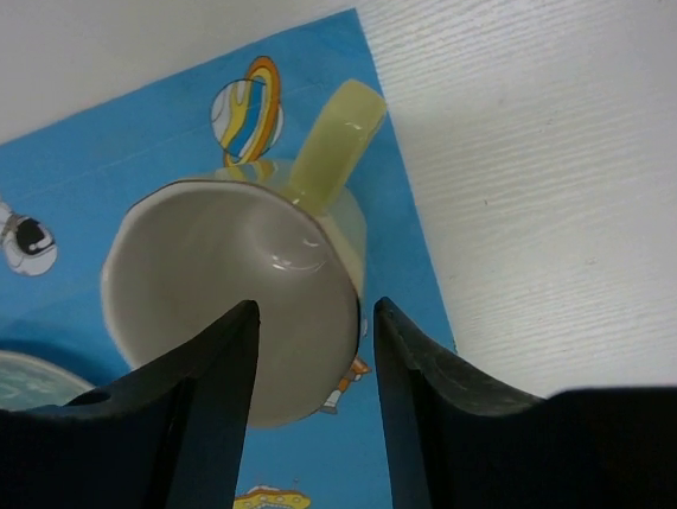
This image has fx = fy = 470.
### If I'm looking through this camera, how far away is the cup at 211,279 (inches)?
7.2

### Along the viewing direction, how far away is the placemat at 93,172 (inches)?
10.1

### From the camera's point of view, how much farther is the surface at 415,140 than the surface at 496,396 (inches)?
6.3

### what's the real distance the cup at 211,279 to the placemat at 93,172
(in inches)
5.0

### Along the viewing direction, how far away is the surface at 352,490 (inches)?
11.9

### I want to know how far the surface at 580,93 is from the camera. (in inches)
8.6

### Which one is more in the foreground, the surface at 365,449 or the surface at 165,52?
surface at 165,52

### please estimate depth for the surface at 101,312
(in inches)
11.1

